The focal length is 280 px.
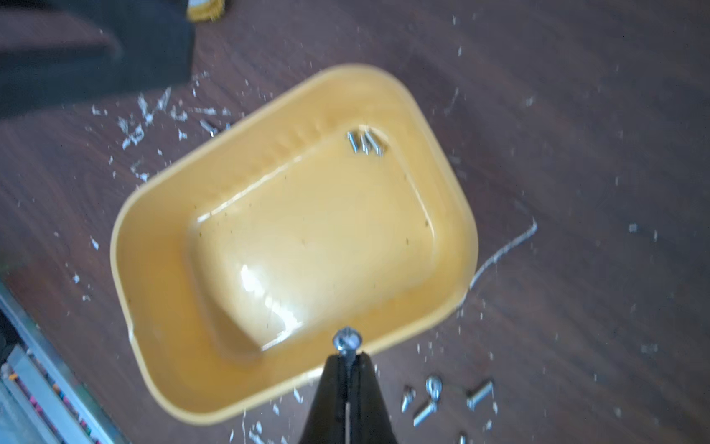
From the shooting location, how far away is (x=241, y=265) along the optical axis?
0.834ft

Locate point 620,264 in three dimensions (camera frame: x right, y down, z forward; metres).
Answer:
(0.191, 0.028, 0.214)

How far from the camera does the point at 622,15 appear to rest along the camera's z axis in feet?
0.72

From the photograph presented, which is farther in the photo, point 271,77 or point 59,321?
point 59,321

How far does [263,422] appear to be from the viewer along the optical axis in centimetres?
24.7

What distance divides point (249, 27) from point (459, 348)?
326 mm

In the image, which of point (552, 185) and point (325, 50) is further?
point (325, 50)

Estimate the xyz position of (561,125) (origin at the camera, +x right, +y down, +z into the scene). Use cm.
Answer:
(15.7, -6.9, 22.3)

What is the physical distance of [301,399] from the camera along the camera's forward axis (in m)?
0.24

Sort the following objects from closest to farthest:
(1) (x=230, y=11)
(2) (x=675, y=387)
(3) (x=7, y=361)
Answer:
(2) (x=675, y=387)
(1) (x=230, y=11)
(3) (x=7, y=361)

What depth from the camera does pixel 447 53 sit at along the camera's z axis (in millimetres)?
237

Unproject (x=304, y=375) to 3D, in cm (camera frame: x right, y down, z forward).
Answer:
(-3.3, 9.1, 17.9)

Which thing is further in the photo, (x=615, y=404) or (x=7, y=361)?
(x=7, y=361)

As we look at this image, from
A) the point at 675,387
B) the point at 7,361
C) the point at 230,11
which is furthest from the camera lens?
the point at 7,361

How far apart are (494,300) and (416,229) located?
0.08 meters

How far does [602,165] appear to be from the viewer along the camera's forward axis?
218 mm

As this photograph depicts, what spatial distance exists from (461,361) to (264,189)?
0.21m

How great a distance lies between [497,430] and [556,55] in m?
0.27

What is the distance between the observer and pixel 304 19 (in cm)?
25.6

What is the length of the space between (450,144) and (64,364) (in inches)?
17.04

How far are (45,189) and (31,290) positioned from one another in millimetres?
104

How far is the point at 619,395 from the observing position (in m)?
0.21

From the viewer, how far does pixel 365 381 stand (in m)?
0.08
